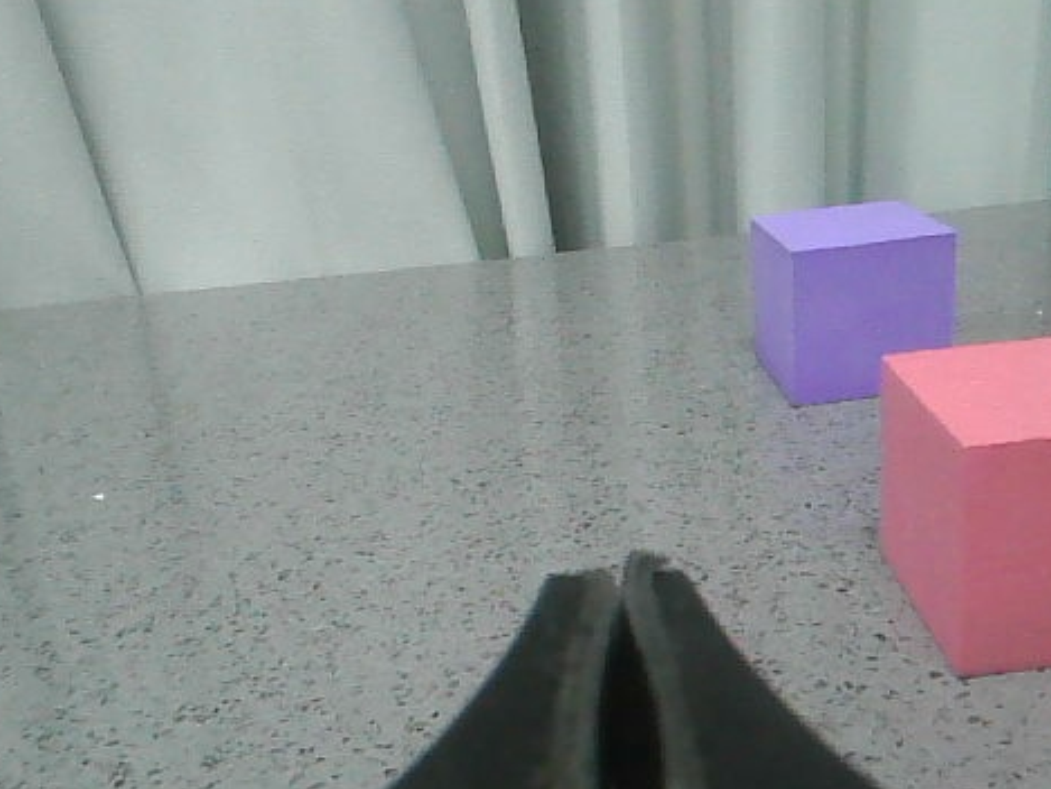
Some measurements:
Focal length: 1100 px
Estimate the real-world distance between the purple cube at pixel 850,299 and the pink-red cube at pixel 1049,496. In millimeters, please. 166mm
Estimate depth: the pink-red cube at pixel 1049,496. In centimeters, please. 23.7cm
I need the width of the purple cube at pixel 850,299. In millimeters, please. 80mm
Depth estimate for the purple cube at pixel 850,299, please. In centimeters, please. 39.3cm
